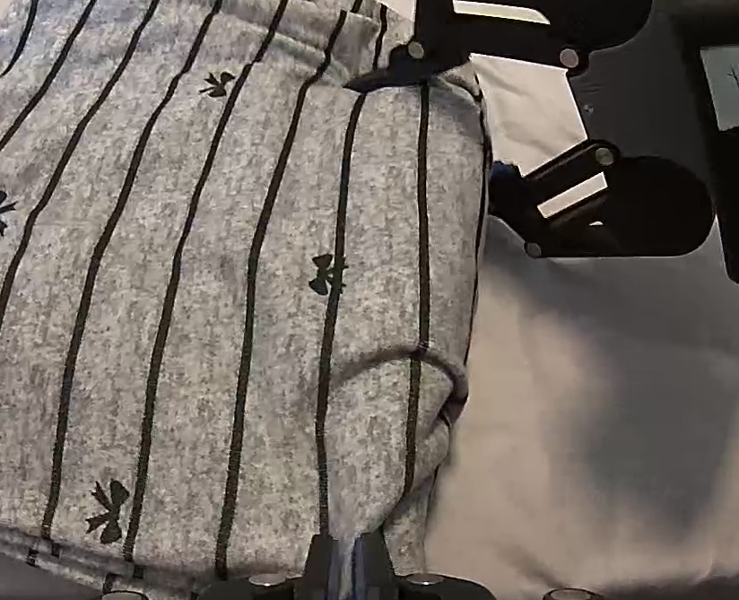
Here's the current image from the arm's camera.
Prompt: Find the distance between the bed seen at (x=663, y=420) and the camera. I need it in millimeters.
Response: 236 mm.

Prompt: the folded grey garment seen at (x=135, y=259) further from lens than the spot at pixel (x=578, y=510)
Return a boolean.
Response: False

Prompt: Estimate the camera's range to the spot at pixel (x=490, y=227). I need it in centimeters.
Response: 27.5 cm.

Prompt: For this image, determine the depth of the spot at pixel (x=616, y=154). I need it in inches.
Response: 8.5 in.

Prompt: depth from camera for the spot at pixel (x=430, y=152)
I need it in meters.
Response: 0.224 m.

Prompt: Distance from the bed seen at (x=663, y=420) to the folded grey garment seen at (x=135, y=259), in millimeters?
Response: 195 mm.

